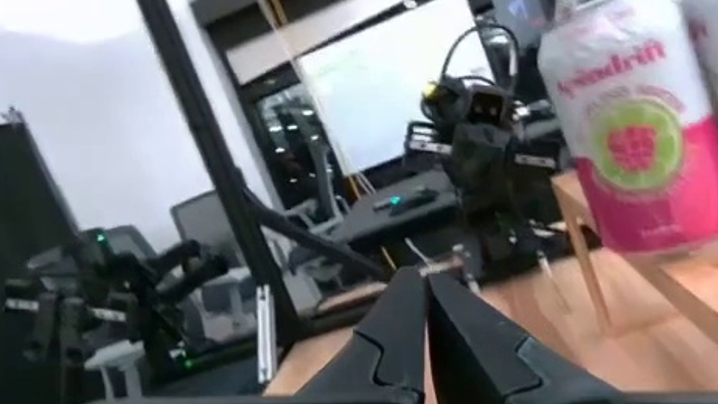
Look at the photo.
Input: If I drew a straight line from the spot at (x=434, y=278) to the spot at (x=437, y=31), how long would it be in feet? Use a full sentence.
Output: The distance separating the spot at (x=434, y=278) and the spot at (x=437, y=31) is roughly 11.2 feet.
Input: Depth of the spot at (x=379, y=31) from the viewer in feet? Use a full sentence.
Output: Measured from the camera, the spot at (x=379, y=31) is 11.0 feet away.
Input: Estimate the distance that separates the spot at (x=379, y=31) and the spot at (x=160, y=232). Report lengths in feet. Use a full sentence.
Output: The vector from the spot at (x=379, y=31) to the spot at (x=160, y=232) has a length of 6.3 feet.
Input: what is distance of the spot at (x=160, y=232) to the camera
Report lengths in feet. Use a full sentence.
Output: The spot at (x=160, y=232) appears at a camera distance of 10.4 feet.
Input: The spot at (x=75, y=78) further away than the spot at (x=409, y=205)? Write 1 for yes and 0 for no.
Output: 1
